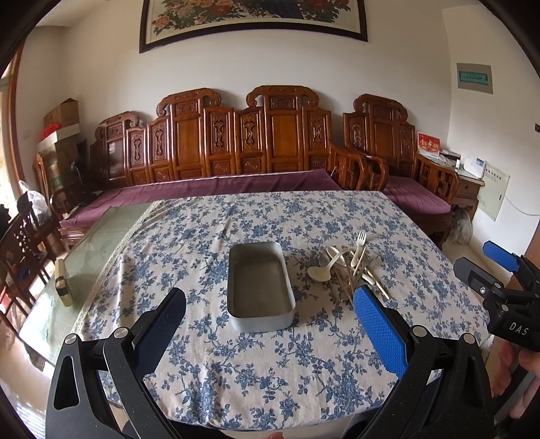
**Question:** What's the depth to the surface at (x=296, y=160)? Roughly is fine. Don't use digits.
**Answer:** One hundred forty-five centimetres

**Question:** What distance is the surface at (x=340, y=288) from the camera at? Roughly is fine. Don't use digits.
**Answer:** Forty-four centimetres

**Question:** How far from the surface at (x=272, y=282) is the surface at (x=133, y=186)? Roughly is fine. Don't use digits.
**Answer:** One hundred fifty-five centimetres

